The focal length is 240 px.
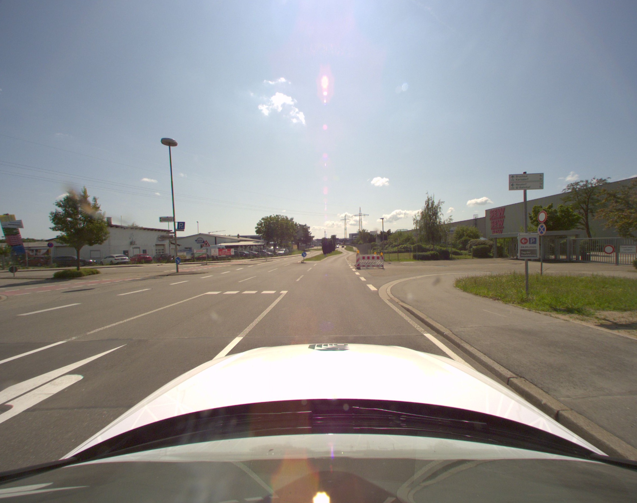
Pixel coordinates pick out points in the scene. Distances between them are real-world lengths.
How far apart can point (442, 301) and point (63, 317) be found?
32.3ft

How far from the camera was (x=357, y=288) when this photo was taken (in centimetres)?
977

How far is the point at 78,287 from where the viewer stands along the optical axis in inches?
549

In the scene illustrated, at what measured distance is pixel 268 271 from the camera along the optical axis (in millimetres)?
18374

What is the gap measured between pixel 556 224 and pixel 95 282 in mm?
50162

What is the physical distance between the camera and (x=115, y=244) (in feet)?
126

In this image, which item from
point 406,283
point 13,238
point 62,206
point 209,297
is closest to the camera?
point 209,297

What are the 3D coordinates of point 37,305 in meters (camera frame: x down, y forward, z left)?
(1.69, 7.93, 8.88)

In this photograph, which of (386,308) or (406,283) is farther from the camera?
(406,283)

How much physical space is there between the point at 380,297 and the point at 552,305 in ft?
13.7

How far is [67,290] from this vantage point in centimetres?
1268

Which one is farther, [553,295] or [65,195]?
[65,195]

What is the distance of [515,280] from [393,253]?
28.0 m

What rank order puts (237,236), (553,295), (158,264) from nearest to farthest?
(553,295)
(158,264)
(237,236)

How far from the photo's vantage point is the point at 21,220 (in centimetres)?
3724

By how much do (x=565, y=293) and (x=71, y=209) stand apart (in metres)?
30.2

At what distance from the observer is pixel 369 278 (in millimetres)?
13211

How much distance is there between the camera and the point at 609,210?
14.9 m

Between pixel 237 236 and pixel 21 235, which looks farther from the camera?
pixel 237 236

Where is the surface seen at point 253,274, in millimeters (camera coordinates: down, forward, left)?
(1557, 16930, 4481)

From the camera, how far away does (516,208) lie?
64.7 m

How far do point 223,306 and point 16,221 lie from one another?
168 feet

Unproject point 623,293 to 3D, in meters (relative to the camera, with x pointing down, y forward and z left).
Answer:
(0.94, 5.33, -6.94)
